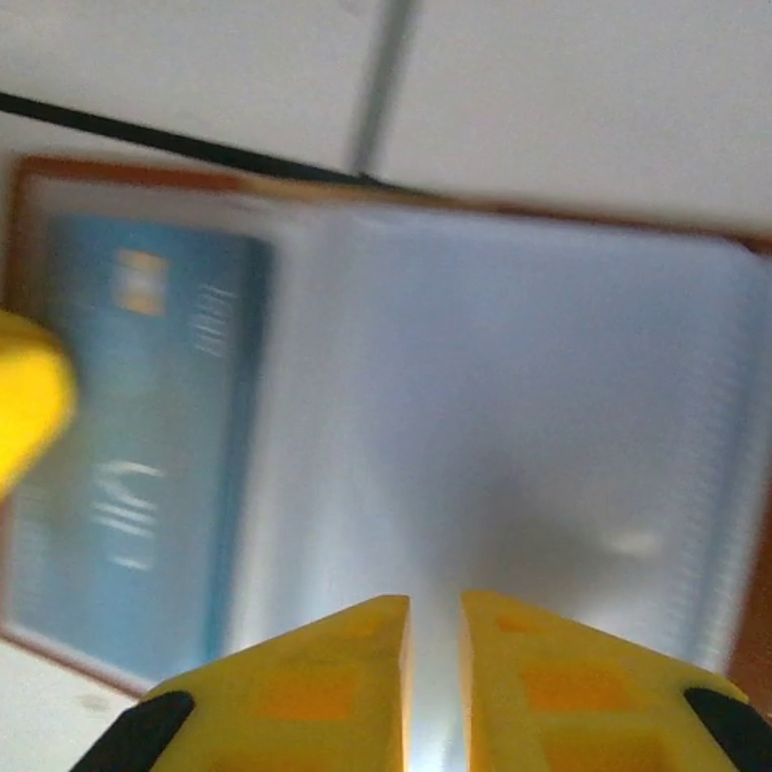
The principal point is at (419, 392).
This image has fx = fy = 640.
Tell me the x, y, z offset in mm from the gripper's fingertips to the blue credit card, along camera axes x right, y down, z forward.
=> (-58, -11, 26)
